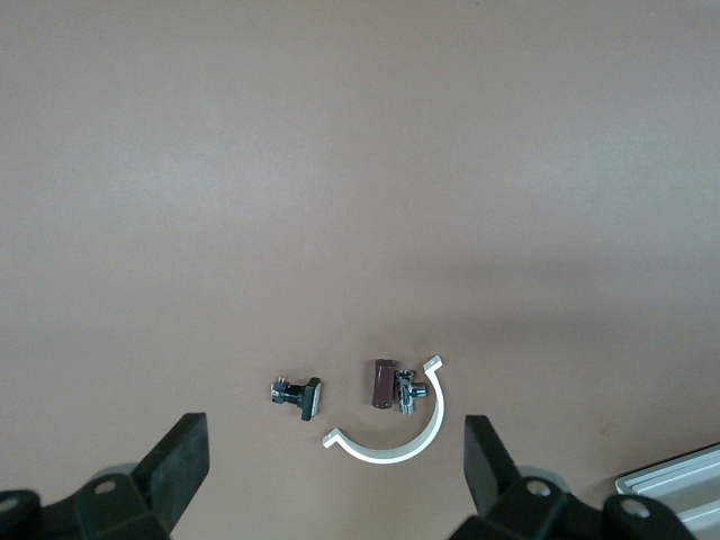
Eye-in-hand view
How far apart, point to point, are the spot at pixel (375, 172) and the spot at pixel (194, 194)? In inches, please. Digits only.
9.3

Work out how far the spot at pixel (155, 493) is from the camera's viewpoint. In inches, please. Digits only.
4.5

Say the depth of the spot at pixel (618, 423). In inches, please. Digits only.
24.5

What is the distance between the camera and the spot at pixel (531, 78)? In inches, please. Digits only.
21.7

